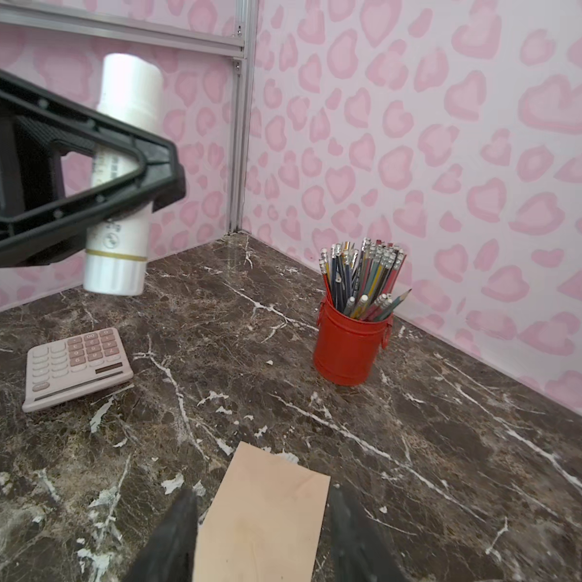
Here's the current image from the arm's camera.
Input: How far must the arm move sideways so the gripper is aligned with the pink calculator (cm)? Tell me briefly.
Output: 24.5 cm to the left, approximately.
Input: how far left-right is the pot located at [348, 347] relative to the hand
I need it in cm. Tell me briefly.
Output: Should be 12.5 cm to the right.
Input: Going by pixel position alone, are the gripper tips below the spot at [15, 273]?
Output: Yes.
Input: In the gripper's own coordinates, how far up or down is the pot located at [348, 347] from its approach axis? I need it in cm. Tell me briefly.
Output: Shift 18.2 cm down.
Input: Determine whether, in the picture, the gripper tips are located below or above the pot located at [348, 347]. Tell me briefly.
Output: The gripper tips appear below the pot located at [348, 347] in the picture.
